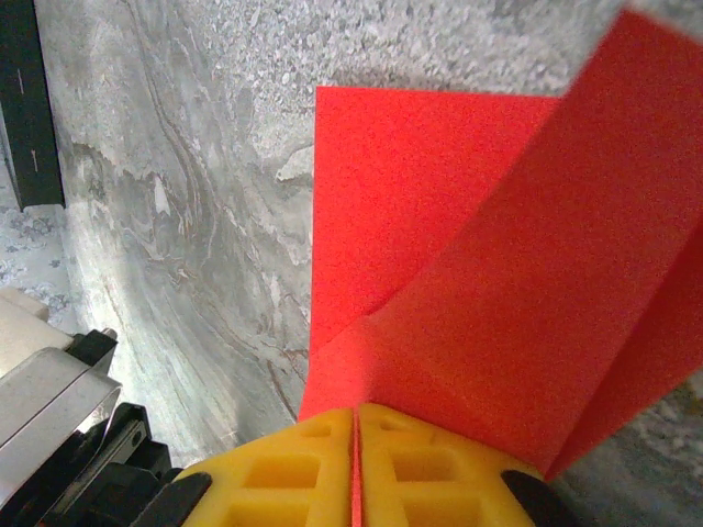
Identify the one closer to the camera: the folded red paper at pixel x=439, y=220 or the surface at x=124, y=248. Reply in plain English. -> Between the folded red paper at pixel x=439, y=220 and the surface at x=124, y=248, the one more in the foreground is the folded red paper at pixel x=439, y=220.
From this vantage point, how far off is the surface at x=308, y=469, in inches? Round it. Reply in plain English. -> The camera sees the surface at x=308, y=469 at a depth of 3in.
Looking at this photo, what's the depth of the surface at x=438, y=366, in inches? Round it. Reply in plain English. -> The depth at the surface at x=438, y=366 is 3in.
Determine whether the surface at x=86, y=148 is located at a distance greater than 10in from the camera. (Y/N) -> Y.
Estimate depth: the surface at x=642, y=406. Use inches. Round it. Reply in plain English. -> Seen from the camera, the surface at x=642, y=406 lies at a depth of 2in.
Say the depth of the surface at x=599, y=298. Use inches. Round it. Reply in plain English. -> The distance from the camera to the surface at x=599, y=298 is 2in.
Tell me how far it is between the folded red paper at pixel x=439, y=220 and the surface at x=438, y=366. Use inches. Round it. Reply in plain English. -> Going straight from the folded red paper at pixel x=439, y=220 to the surface at x=438, y=366 covers 1in.
